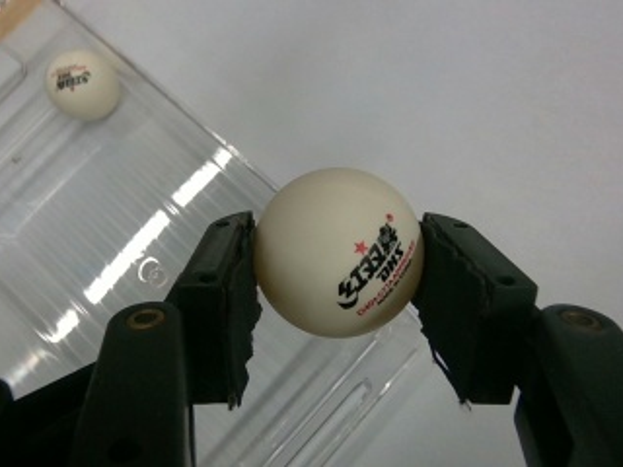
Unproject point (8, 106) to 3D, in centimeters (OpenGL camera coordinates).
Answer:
(-19.8, 8.3, -26.8)

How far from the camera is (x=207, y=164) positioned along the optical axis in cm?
26.5

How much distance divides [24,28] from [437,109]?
0.910 ft

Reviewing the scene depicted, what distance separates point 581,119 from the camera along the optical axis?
0.272 m

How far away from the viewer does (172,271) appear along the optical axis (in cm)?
25.7

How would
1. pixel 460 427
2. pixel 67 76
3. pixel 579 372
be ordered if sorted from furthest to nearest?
pixel 460 427
pixel 67 76
pixel 579 372

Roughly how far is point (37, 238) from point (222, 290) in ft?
0.792

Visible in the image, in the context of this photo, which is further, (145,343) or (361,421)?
(361,421)

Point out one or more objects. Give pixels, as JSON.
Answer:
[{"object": "clear plastic tray", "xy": [61, 224]}, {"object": "white ping-pong ball", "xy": [324, 234]}]

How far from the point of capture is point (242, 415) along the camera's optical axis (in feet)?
0.818

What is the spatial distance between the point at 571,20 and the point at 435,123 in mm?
115

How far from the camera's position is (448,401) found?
0.252 metres

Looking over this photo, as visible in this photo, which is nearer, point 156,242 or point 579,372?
point 579,372

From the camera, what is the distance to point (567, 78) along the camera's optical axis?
275 mm

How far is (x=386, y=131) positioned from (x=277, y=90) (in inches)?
2.93

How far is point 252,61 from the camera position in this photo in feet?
0.895

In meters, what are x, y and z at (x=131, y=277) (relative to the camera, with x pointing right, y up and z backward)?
(-0.111, -0.027, -0.257)

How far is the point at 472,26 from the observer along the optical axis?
27.8 cm
